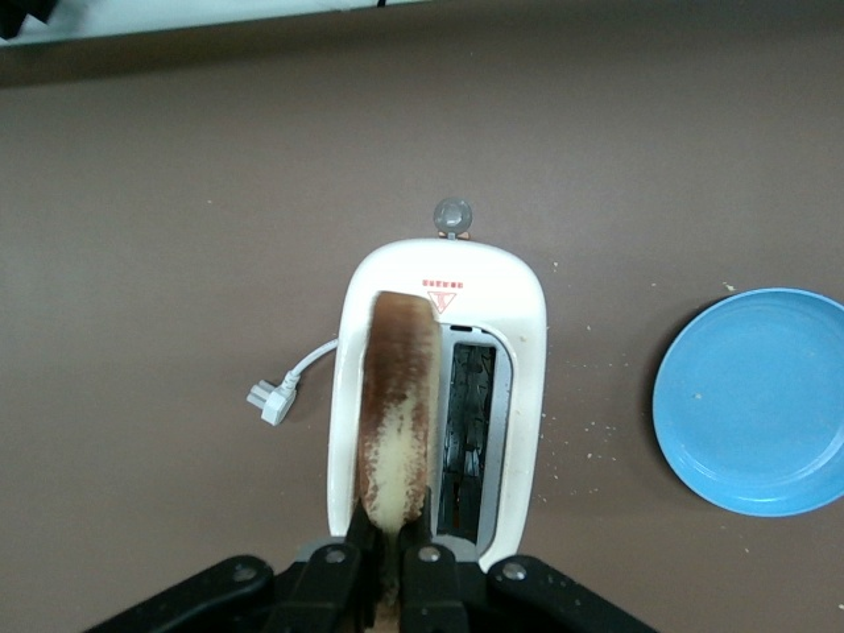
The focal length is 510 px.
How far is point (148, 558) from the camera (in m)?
0.499
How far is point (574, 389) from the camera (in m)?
0.464
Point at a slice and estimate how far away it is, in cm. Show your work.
Location: (397, 410)
Opposite edges: (390, 534), (406, 295)
Apparent size = sqrt((406 - 390)**2 + (534 - 295)**2) = 240 px
Actual size ~ 6.7 cm
Depth = focal length * actual size / apparent size = 510 * 6.7 / 240 = 14.2 cm
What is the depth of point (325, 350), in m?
0.466
